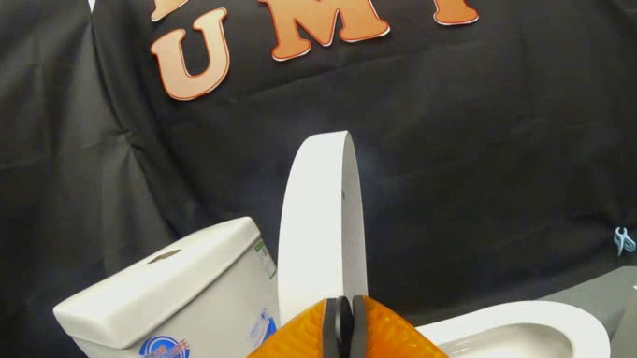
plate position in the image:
No plate in view.
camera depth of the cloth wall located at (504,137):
89.9cm.
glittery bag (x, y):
Not found.
